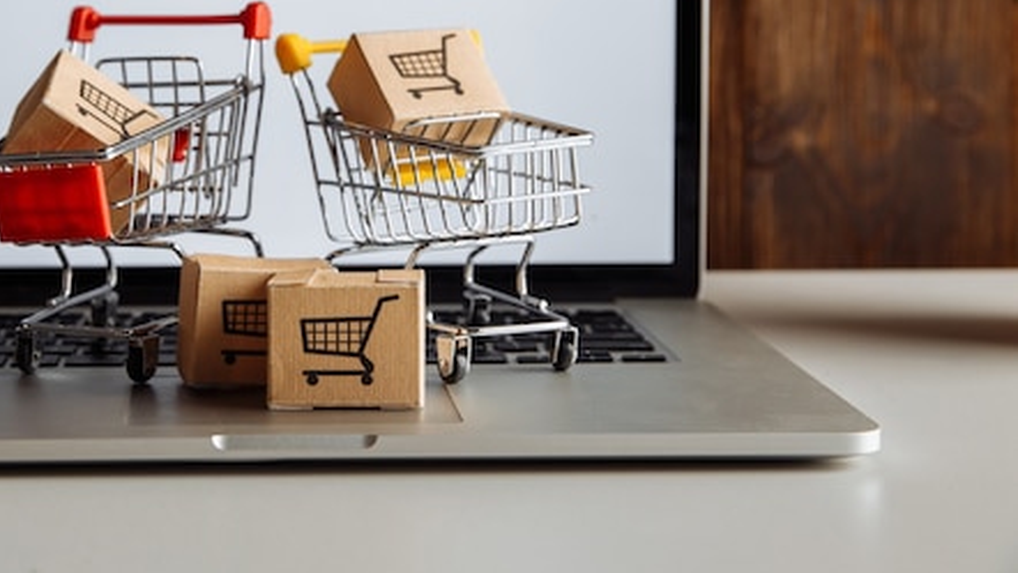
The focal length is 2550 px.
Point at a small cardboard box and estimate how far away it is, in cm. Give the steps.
Location: (88, 127)
Edges: (35, 81), (157, 182)
Span in the image = √((157 - 35)² + (182 - 81)²) = 158 px
Physical span ≈ 5.7 cm
Depth = focal length · physical span / span in the image = 2550 · 5.7 / 158 = 92.0 cm
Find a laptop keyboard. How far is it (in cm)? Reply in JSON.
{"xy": [109, 355], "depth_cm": 93.5}
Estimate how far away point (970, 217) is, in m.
1.181
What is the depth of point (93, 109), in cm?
92.1
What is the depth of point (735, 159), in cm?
117.8
